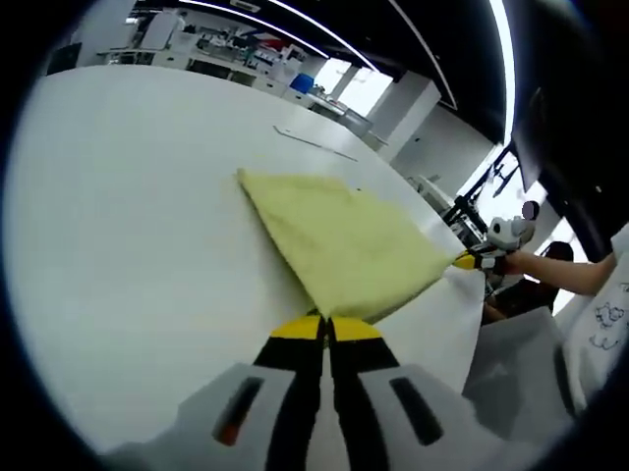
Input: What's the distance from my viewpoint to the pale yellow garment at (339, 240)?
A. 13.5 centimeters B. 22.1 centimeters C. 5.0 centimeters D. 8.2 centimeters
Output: B.
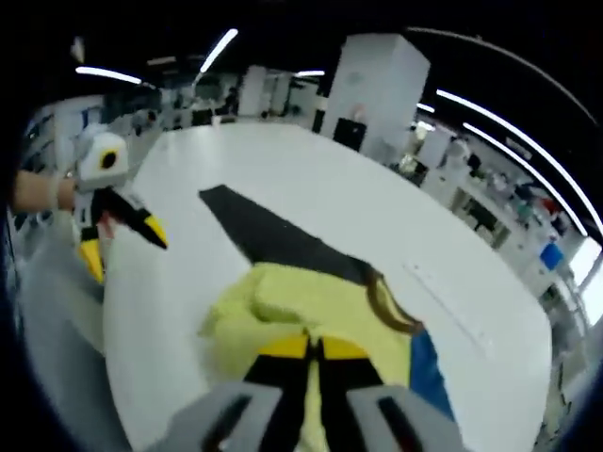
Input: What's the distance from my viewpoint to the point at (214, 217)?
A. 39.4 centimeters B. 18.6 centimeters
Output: A.
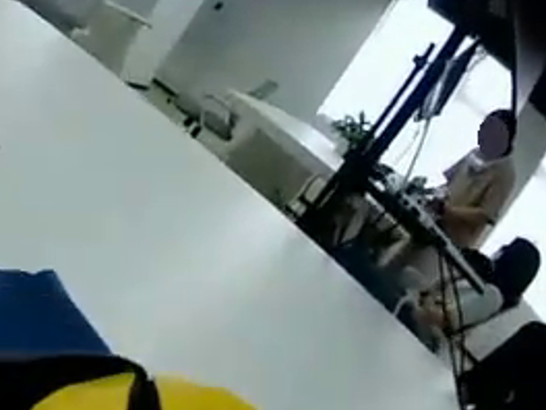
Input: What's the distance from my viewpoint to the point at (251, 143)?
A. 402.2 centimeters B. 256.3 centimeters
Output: B.
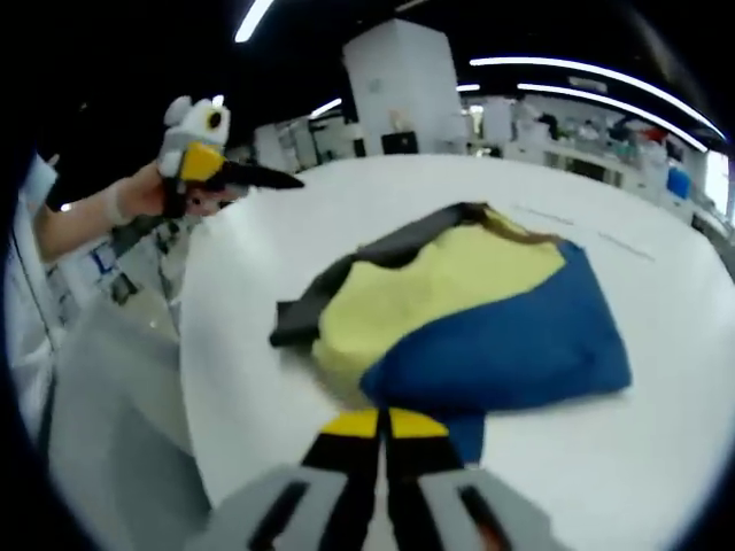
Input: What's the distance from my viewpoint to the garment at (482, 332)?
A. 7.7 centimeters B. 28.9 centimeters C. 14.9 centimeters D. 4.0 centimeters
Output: C.
